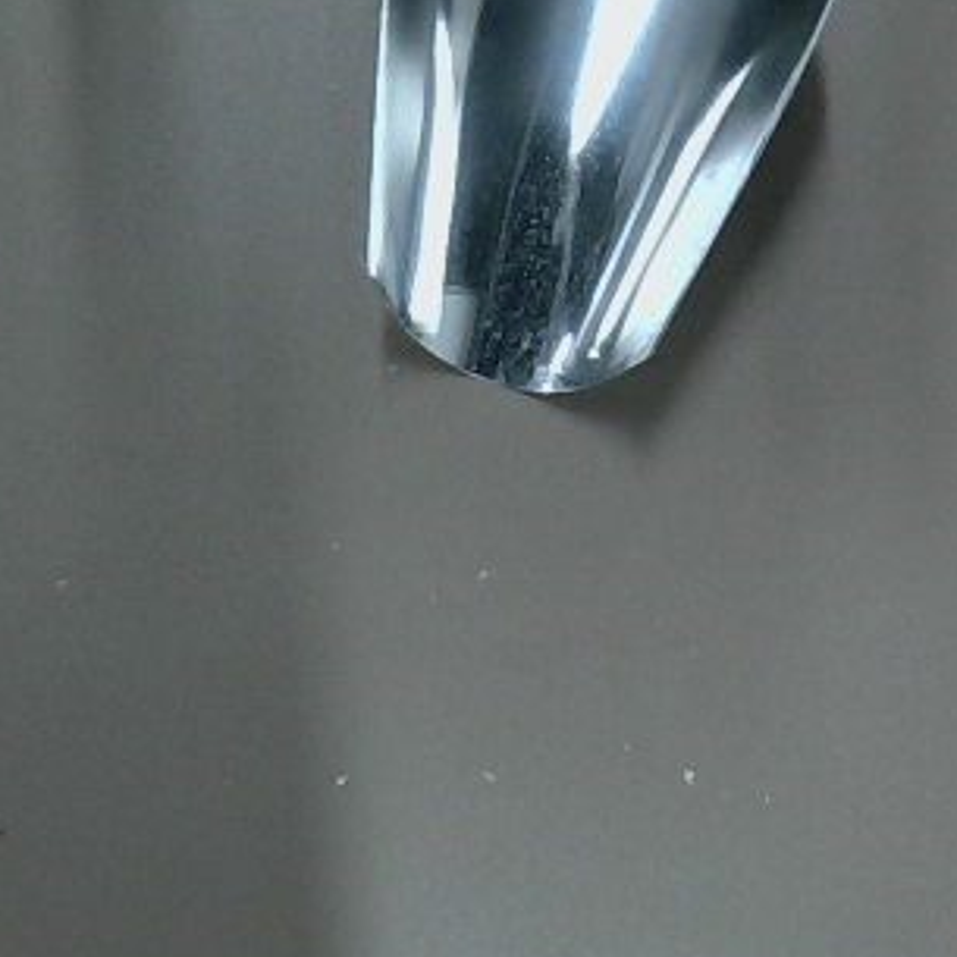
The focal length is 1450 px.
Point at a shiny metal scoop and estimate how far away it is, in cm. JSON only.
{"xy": [597, 45], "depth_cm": 32.0}
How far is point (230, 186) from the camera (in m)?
0.346
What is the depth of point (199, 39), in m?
0.345
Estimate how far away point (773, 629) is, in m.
0.347
